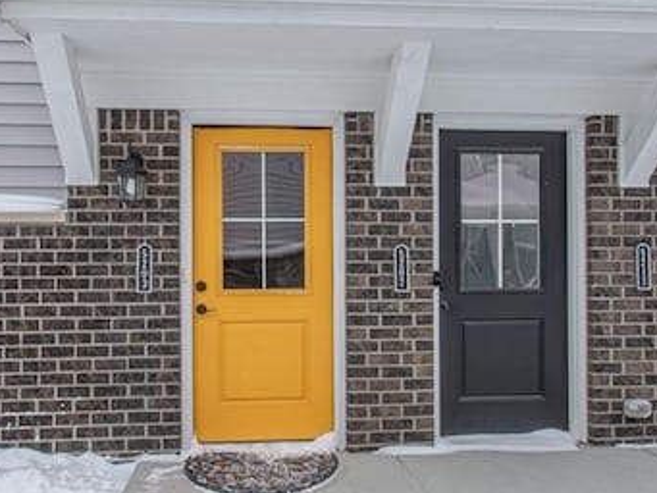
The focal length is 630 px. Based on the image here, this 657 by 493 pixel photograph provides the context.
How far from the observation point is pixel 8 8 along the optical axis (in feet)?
9.35

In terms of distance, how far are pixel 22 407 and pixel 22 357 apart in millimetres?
297

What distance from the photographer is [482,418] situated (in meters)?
4.12

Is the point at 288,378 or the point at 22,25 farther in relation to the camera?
the point at 288,378

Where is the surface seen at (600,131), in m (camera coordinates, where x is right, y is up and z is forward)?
(1.71, 0.72, 4.10)

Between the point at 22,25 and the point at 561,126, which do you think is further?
the point at 561,126

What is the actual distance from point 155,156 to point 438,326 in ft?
6.70

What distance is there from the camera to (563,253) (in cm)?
417

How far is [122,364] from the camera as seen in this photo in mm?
3740

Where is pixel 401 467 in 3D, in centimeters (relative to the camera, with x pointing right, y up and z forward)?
(41, -126, 365)

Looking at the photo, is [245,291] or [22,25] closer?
[22,25]

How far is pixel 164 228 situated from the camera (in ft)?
12.3

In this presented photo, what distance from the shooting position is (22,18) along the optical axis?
9.48 ft

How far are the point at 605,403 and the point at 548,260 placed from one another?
37.8 inches

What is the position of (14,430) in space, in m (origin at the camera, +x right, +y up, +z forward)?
(-1.86, -1.09, 3.67)

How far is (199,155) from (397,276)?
143 centimetres

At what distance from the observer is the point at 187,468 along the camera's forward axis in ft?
11.7

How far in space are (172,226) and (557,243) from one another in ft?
8.04

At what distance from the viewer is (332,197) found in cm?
396

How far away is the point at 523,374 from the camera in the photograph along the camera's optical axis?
4140 mm

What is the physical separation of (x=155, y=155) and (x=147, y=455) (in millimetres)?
1797
